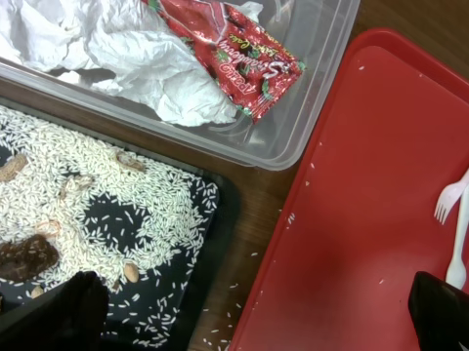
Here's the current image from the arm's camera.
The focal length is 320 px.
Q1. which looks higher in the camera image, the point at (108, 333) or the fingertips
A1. the fingertips

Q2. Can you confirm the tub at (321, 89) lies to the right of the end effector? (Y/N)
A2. Y

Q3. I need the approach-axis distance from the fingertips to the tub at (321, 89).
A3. 24.6cm

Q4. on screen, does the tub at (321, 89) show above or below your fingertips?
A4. above

